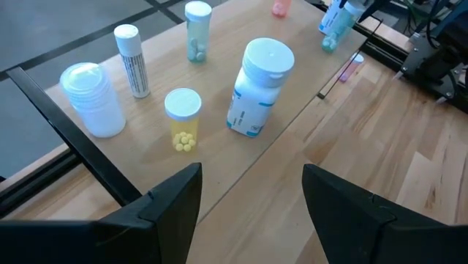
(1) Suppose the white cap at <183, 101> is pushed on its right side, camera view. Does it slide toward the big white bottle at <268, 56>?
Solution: no
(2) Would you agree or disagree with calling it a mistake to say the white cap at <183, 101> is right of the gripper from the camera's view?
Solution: agree
